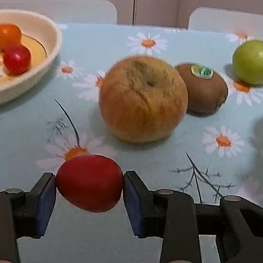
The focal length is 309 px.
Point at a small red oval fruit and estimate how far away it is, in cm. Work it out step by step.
Pixel: (89, 183)
Edges: (79, 208), (99, 155)
Span in pixels = √((99 - 79)² + (208 - 155)²) = 57 px
Real span ≈ 2.8 cm
Distance from the camera = focal length × real span / span in pixels = 309 × 2.8 / 57 = 15.2 cm
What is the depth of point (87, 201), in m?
0.140
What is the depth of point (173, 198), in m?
0.101
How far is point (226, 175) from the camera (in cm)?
23.0
